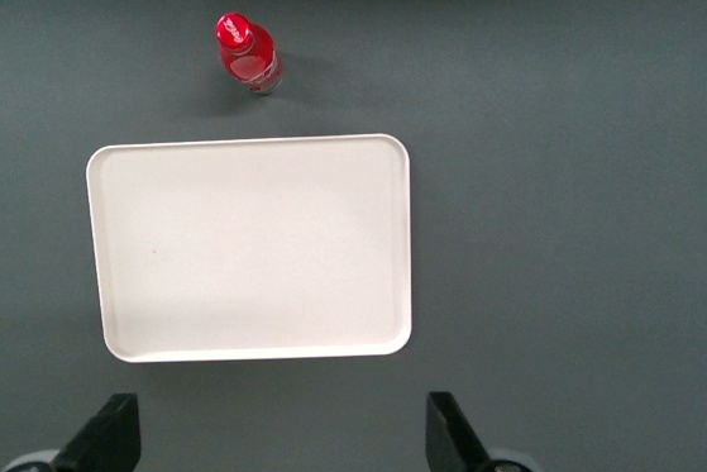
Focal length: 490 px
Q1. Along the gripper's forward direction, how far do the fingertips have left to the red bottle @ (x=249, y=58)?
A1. approximately 28.5 cm

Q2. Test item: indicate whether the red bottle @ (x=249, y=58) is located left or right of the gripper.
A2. left

